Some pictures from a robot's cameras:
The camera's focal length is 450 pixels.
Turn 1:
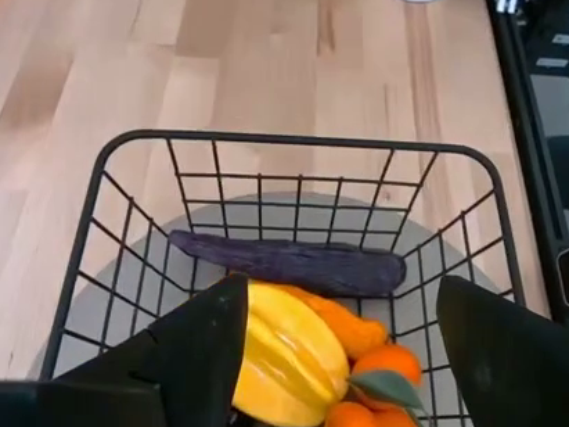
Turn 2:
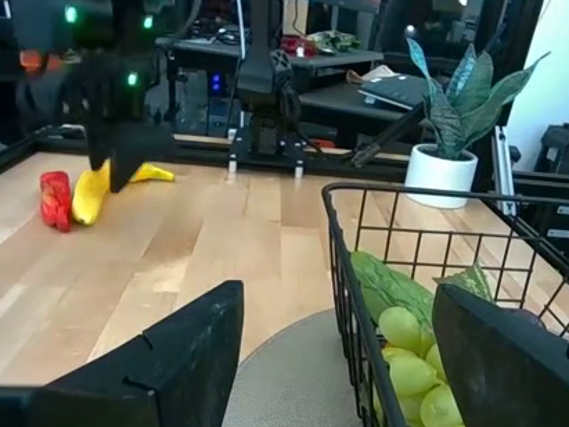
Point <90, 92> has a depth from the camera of 453 mm.
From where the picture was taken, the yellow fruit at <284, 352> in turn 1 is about 288 mm away.
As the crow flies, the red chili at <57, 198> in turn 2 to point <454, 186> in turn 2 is 603 mm.
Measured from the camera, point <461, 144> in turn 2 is 755 mm away.
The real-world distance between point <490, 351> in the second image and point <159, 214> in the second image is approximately 612 mm.
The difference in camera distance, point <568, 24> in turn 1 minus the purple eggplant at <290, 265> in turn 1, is 343 mm.
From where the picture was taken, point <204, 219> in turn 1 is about 412 mm away.
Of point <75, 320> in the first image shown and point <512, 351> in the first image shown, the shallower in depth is point <512, 351> in the first image shown.
